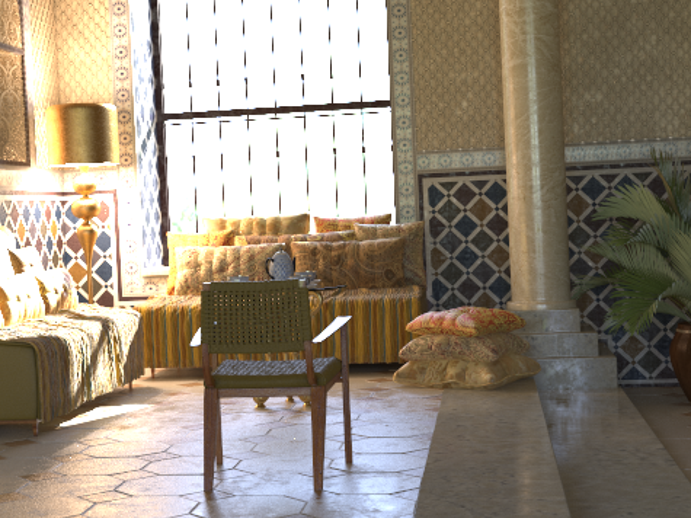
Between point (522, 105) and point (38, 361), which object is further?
point (522, 105)

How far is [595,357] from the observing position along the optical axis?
12338mm

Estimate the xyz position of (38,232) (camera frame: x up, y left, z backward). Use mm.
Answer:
(281, 3203, -13272)

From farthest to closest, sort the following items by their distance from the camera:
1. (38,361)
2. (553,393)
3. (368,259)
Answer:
(368,259) > (553,393) > (38,361)

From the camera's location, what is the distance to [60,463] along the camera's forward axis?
8452 millimetres

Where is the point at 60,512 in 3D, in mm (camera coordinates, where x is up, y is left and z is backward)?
(-1391, 1562, -6995)

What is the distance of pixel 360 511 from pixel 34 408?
3.57 meters

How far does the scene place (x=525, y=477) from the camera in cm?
753

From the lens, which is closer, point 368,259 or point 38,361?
point 38,361

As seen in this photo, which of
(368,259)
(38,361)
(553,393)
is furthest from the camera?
(368,259)

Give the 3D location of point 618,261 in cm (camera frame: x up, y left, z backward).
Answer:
(-2, -256, -1230)

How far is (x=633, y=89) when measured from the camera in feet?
44.0

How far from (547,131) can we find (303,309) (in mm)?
5902

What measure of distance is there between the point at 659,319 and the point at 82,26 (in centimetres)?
692

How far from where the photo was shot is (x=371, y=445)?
869 cm

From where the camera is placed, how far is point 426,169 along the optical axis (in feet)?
44.8

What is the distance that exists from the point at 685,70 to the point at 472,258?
114 inches

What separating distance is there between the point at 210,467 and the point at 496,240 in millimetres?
6740

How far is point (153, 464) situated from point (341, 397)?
2943 mm

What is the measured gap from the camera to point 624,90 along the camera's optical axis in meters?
13.4

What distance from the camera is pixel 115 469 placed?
8.18 metres

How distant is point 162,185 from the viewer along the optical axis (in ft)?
49.1

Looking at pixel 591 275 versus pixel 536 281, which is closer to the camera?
pixel 536 281
